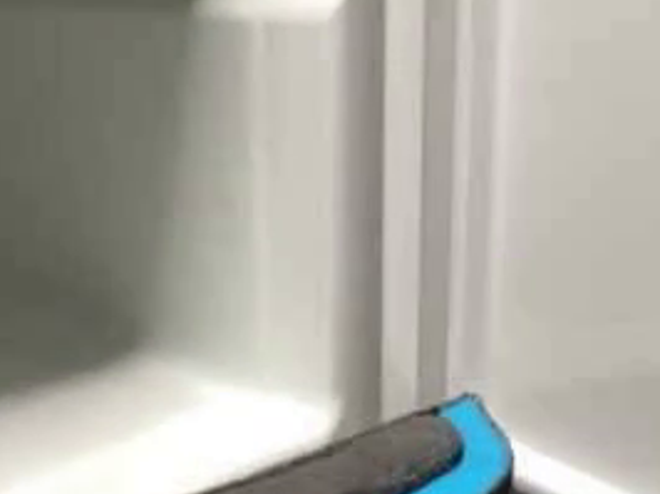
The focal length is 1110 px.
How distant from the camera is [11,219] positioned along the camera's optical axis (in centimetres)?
48.2

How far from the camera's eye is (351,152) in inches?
12.88

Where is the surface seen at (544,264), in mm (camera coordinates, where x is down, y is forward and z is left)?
(4, 284, -54)

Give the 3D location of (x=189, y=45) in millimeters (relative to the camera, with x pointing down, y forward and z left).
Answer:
(-66, 370, 46)

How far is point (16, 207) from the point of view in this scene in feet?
1.565

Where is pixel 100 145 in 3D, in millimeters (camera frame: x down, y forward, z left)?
(-38, 424, 87)

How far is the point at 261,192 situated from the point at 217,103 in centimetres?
3.4

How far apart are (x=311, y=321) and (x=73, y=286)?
14.6 centimetres

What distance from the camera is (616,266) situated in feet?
0.867

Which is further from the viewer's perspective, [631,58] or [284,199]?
[284,199]

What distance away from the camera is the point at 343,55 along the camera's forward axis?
0.318 meters

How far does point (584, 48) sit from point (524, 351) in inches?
3.24

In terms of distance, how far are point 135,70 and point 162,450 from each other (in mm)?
137

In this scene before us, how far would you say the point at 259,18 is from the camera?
341 mm

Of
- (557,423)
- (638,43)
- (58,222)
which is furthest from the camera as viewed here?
(58,222)

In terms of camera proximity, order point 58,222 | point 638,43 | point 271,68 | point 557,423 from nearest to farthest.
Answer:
point 638,43 < point 557,423 < point 271,68 < point 58,222

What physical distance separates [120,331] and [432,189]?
17.8 cm

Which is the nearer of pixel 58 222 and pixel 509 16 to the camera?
pixel 509 16

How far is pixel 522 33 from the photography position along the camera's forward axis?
275mm

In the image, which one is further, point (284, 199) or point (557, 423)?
point (284, 199)

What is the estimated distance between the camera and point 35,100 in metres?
0.450

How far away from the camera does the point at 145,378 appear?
1.328ft

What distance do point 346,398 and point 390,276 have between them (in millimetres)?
45
